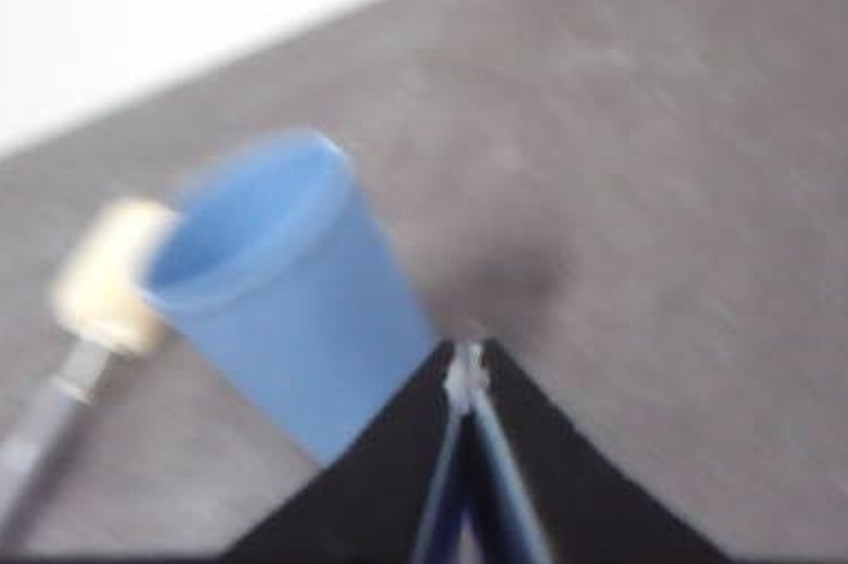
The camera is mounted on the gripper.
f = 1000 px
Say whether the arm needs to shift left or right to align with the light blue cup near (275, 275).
Left.

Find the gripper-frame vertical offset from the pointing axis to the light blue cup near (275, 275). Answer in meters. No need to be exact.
It's 0.07 m down.

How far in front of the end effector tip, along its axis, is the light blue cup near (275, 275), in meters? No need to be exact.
Around 0.16 m to go.

